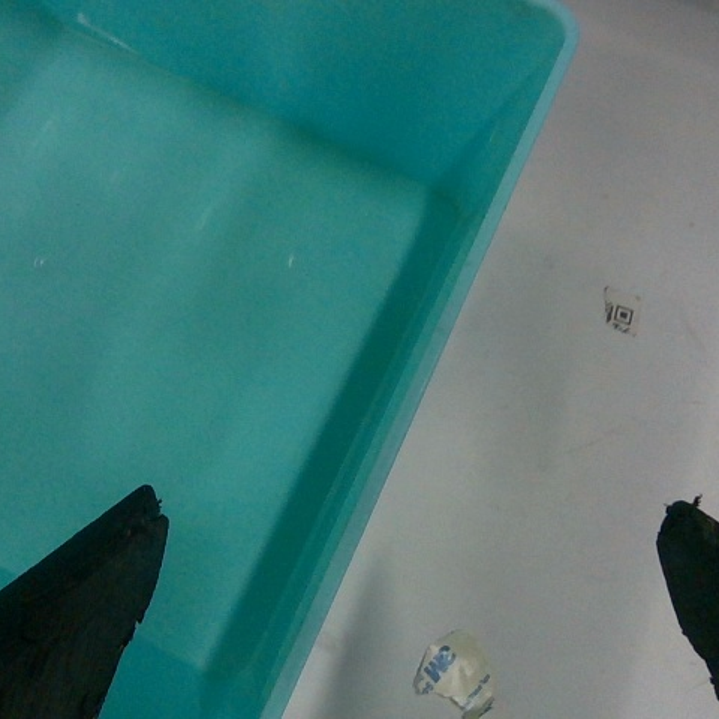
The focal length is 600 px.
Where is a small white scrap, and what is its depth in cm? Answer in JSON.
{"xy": [453, 673], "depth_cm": 21.3}
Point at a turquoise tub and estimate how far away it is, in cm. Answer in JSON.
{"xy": [179, 232], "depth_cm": 26.3}
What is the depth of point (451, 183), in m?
0.266
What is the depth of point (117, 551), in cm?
8.4
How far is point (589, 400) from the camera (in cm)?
25.5
